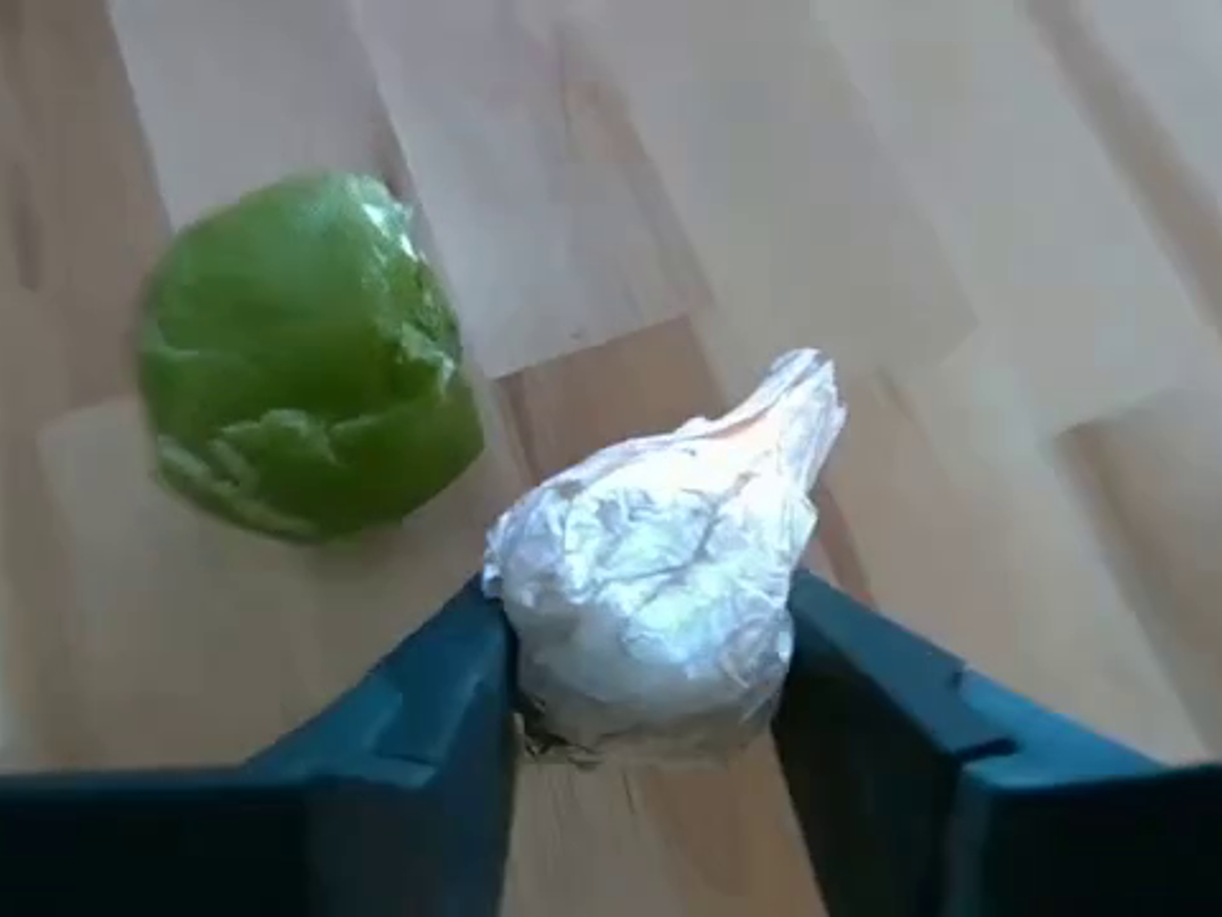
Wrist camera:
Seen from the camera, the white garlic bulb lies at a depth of 8.8 cm.
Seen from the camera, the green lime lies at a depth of 10.1 cm.
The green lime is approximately 4.1 cm in width.
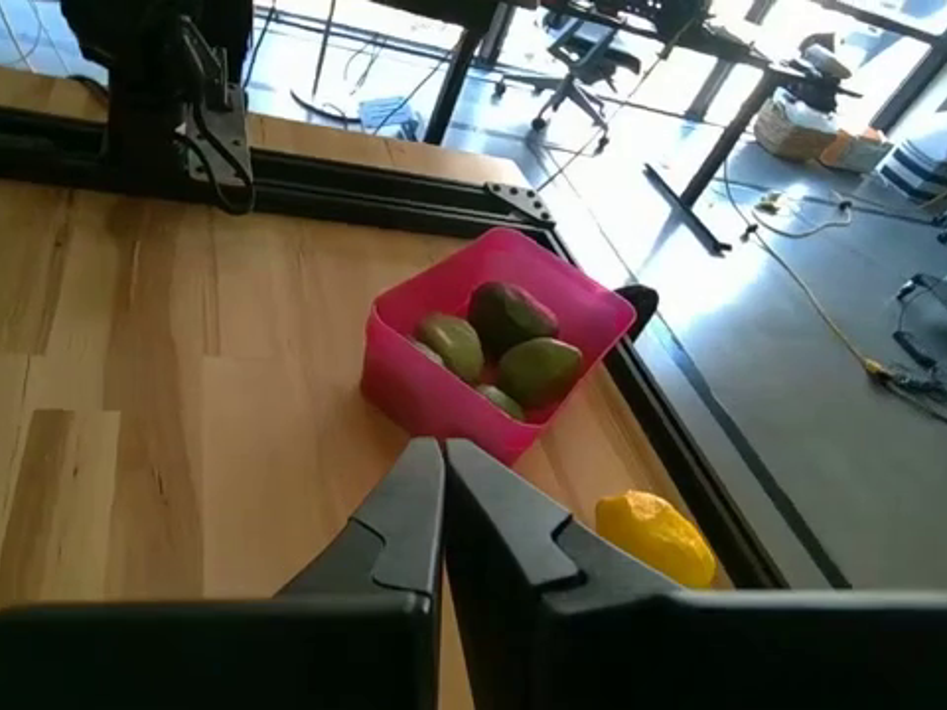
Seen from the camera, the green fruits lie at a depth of 41.7 cm.
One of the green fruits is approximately 4.9 cm in width.
